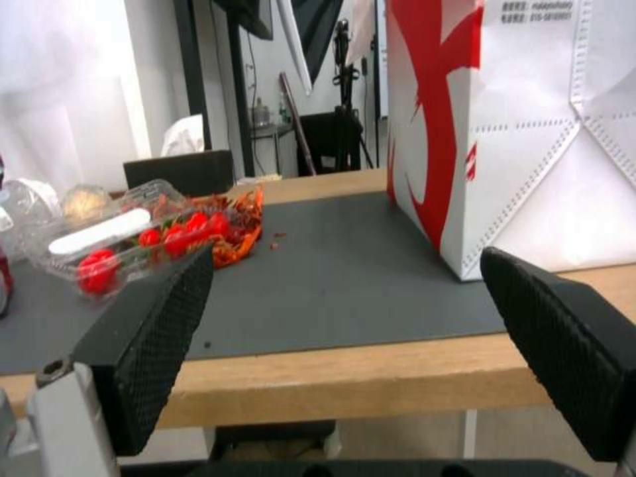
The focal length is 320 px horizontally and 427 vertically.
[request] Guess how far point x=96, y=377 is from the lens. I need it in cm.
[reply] Estimated at 6.8 centimeters.
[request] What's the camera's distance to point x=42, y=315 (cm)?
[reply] It's roughly 31.9 centimeters from the lens.
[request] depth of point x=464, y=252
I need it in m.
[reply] Looks like 0.266 meters.
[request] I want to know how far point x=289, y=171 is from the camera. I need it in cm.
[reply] It's about 241.8 centimeters away.
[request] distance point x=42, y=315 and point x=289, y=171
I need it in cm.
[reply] My estimate is 214.3 centimeters.
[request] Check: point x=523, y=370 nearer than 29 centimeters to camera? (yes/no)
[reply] yes
